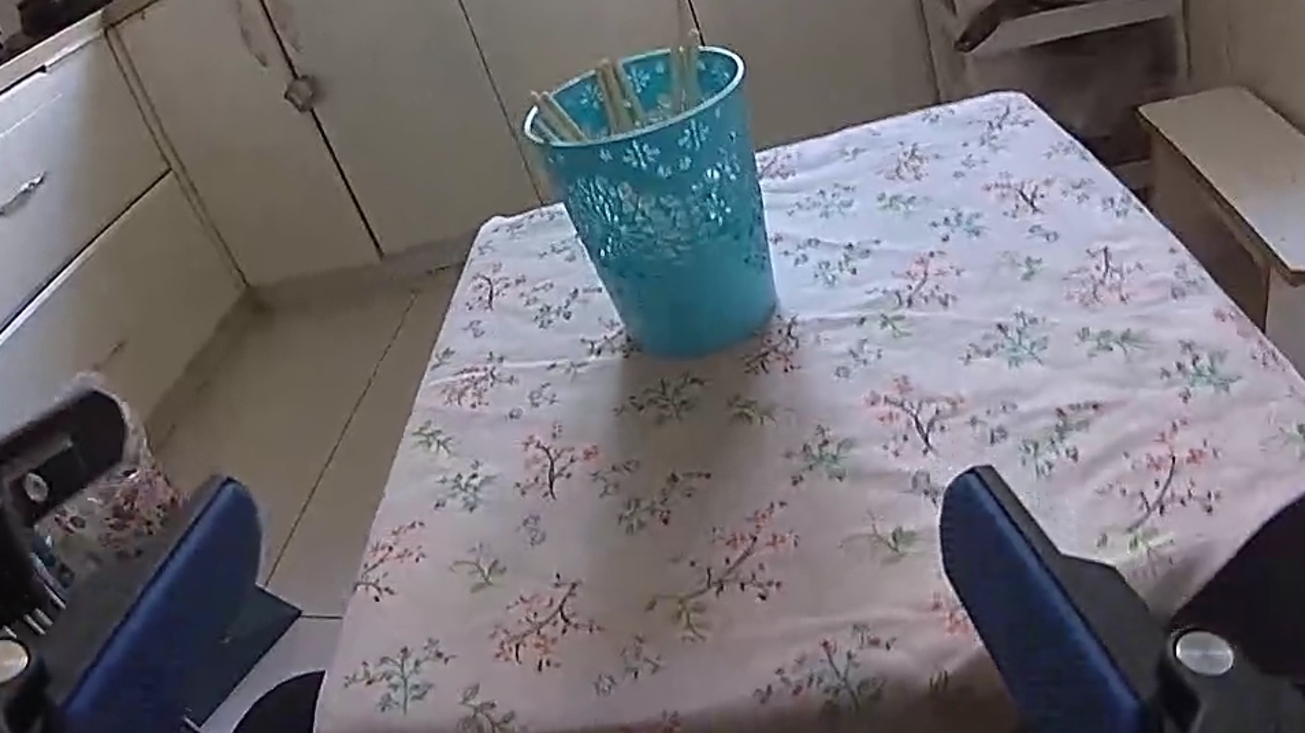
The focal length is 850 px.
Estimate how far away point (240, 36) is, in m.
1.453
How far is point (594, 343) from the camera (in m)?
0.561
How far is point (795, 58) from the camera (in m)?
1.346
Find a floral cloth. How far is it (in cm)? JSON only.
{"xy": [643, 583], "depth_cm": 37.3}
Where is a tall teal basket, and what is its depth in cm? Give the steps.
Pixel: (666, 200)
Opposite edges: (585, 245), (758, 182)
Span in the image = √((758 - 585)² + (245 - 182)²) = 184 px
True span ≈ 10.6 cm
Depth = focal length × true span / span in the image = 850 × 10.6 / 184 = 49.0 cm
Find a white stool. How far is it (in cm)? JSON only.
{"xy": [1282, 224], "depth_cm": 61.6}
